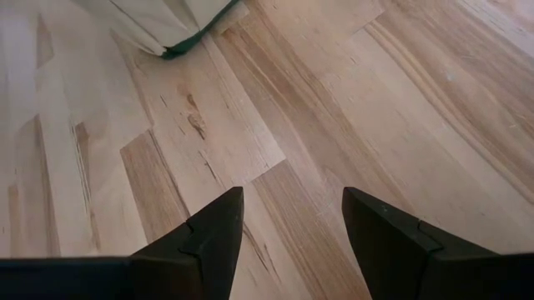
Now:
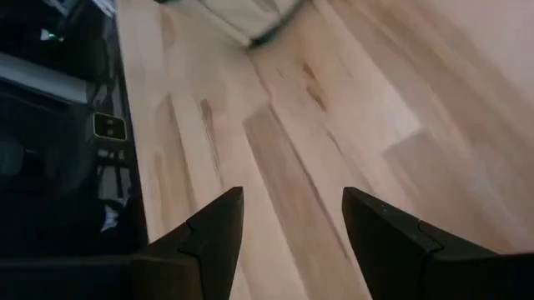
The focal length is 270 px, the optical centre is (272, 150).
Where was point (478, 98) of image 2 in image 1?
[326, 133]
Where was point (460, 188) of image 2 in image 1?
[312, 212]
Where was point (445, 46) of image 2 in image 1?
[303, 88]
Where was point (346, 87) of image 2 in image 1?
[224, 119]
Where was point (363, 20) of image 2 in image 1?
[241, 59]
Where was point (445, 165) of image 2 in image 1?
[301, 191]
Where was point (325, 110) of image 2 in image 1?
[204, 139]
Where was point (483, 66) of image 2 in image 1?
[329, 107]
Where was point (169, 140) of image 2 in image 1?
[31, 169]
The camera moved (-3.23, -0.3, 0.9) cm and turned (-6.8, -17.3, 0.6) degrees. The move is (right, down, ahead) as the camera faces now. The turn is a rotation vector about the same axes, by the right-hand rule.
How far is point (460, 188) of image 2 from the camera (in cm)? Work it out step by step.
In image 1: (312, 212)
Lens distortion: small
Corrected for the turn = (312, 212) rotated by (6.8, 17.3, -0.6) degrees = (401, 182)
Parallax in x = 401 - 460 = -59 px
Pixels from centre = 401 - 272 = 129 px
Depth = (focal length * move right - pixels from centre * move ahead) / parallax = (270 * (-3.23) - 129 * 0.9) / (-59) = (-872.1 - 116.1) / (-59) = -988.2 / (-59) = 16.7 cm
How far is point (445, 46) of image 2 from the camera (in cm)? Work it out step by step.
In image 1: (303, 88)
Lens distortion: small
Corrected for the turn = (303, 88) rotated by (6.8, 17.3, -0.6) degrees = (393, 45)
Parallax in x = 393 - 445 = -52 px
Pixels from centre = 393 - 272 = 121 px
Depth = (focal length * move right - pixels from centre * move ahead) / parallax = (270 * (-3.23) - 121 * 0.9) / (-52) = (-872.1 - 108.9) / (-52) = -981 / (-52) = 18.9 cm
